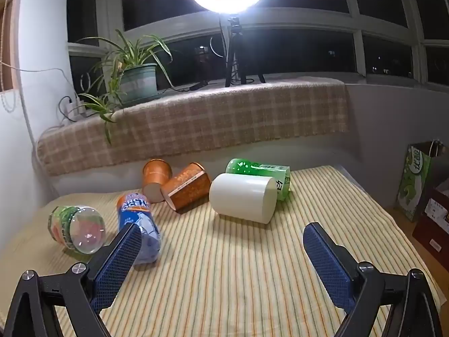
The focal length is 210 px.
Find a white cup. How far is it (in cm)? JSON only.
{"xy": [242, 196], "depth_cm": 30.5}
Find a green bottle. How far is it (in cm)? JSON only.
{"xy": [238, 165], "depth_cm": 38.8}
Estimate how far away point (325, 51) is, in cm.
107.5
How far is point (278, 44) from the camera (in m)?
1.08
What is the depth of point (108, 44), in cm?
97.5
